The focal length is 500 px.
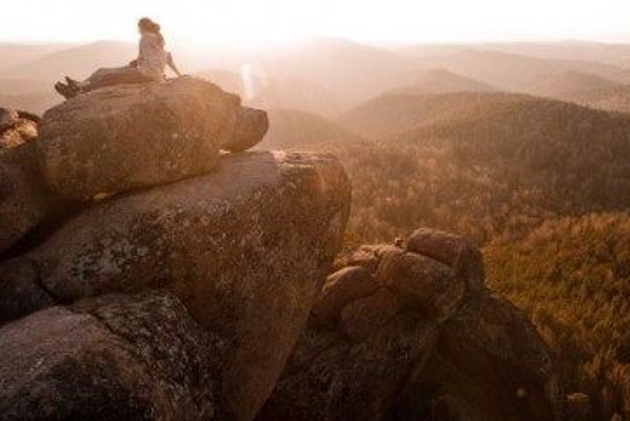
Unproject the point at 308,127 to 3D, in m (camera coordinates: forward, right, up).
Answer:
(77.29, -0.79, 13.01)

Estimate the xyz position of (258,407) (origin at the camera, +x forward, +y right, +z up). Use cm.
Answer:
(949, -97, -346)

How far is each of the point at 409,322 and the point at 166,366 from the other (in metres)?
7.14

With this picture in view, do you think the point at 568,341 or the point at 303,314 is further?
the point at 568,341

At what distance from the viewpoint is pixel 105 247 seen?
25.7 feet

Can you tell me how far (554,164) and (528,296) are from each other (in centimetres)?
2831

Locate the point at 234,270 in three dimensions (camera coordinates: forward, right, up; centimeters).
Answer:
(870, -133, -97)

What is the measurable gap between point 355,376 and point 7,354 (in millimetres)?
7168

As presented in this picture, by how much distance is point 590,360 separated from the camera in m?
17.4

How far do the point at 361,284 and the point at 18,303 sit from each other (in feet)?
24.6

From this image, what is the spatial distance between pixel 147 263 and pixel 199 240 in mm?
852

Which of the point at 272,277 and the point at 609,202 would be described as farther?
the point at 609,202

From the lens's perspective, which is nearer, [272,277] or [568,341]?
[272,277]

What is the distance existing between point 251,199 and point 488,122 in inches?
2189

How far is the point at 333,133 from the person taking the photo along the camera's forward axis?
76.7 m

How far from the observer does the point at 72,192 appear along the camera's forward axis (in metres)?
8.37

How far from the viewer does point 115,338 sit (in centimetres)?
653

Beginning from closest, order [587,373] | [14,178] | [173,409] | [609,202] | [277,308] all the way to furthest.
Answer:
[173,409] → [14,178] → [277,308] → [587,373] → [609,202]

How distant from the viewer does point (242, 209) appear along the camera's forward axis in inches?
349

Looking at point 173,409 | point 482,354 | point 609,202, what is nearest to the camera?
point 173,409

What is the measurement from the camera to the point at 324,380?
36.4 feet

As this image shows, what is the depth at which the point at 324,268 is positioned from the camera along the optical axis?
11.0 m

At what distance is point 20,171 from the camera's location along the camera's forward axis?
8.29m
